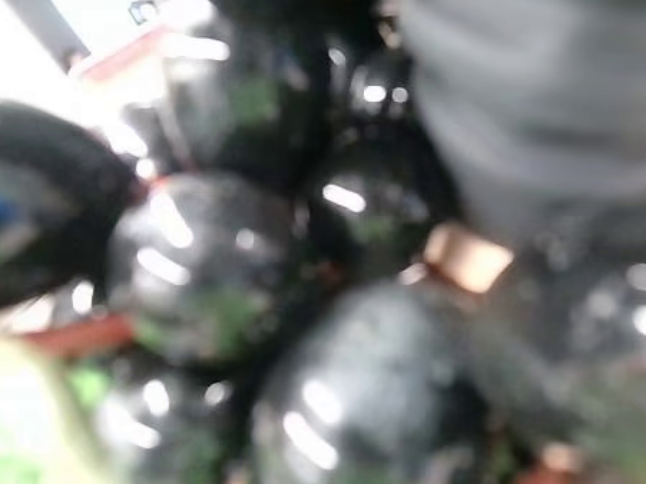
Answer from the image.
[INFO] camera depth of the surface at (x=371, y=395): 6.5 cm
[INFO] the surface at (x=396, y=453) range from camera: 6.3 cm
[INFO] farther from viewpoint the surface at (x=52, y=191) vs the surface at (x=626, y=308): The surface at (x=52, y=191)
[INFO] the surface at (x=58, y=352) observed depth: 7.9 cm
[INFO] the surface at (x=639, y=57) depth (from camera): 6.7 cm
